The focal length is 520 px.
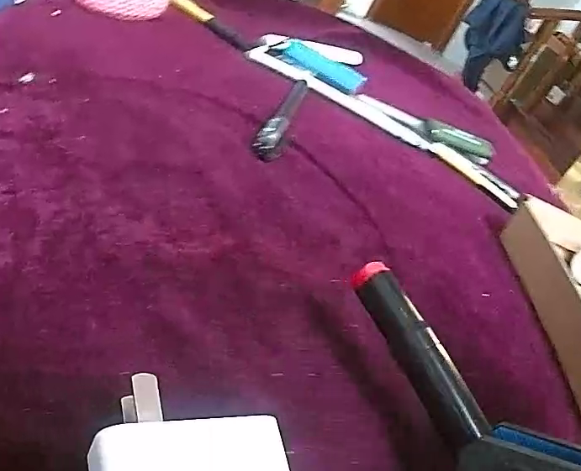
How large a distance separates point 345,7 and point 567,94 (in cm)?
227.0

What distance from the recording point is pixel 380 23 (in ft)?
15.580

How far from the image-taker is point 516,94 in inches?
129.10

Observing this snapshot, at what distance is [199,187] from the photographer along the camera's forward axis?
0.763 ft

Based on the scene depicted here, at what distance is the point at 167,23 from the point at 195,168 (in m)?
0.207

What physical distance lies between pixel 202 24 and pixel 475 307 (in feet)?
1.013

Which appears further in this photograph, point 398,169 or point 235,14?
point 235,14

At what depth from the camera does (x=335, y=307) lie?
21.4 cm

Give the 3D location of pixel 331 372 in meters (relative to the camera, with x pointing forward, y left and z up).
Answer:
(0.186, -0.016, -0.050)

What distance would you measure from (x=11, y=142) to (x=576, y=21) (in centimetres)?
359.6

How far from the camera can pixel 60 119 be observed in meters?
0.229

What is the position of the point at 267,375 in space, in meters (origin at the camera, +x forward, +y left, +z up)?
(0.171, 0.007, -0.047)

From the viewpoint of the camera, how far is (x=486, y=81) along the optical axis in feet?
11.054

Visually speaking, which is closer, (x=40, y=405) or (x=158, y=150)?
(x=40, y=405)

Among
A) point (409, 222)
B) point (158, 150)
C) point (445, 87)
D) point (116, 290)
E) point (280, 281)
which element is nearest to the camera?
point (116, 290)

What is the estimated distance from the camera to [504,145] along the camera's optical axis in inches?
21.84

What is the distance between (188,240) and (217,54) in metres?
0.218

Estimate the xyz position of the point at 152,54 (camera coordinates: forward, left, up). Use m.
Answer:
(0.326, 0.086, 0.124)

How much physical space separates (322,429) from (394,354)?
1.38 inches

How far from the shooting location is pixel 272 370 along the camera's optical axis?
17.3 centimetres

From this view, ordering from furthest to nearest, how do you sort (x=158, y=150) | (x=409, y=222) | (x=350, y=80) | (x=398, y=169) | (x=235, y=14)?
(x=235, y=14) > (x=350, y=80) > (x=398, y=169) > (x=409, y=222) > (x=158, y=150)

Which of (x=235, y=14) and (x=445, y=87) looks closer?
(x=235, y=14)

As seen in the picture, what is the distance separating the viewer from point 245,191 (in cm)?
24.7
